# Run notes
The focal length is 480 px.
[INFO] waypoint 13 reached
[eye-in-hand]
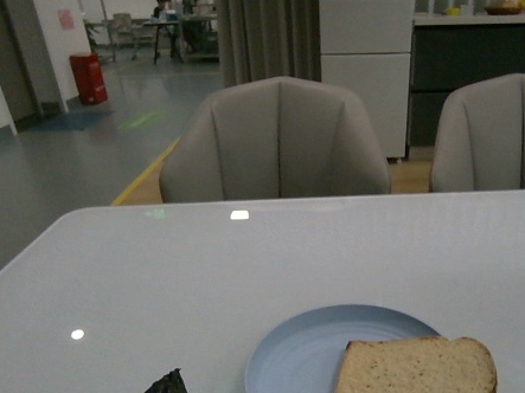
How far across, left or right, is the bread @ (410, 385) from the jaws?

68 millimetres right.

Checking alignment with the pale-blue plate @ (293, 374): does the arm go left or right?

Left.

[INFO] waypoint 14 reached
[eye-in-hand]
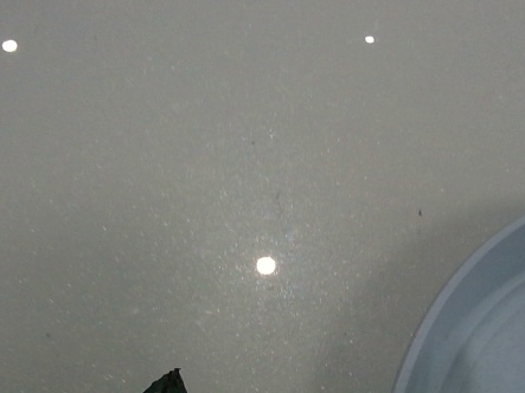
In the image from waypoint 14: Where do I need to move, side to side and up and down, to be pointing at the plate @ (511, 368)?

47 millimetres right / 26 millimetres down.

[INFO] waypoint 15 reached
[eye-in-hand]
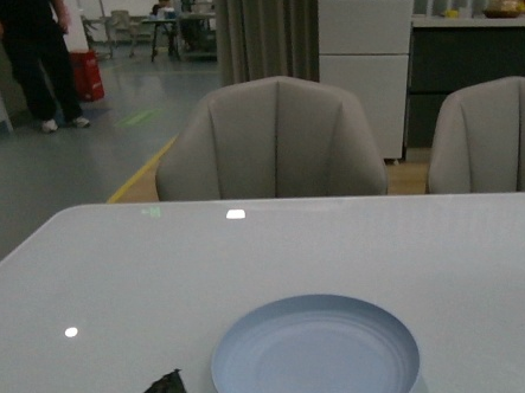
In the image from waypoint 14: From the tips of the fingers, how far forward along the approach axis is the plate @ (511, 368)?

27 millimetres.

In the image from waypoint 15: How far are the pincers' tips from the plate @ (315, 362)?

378 millimetres.

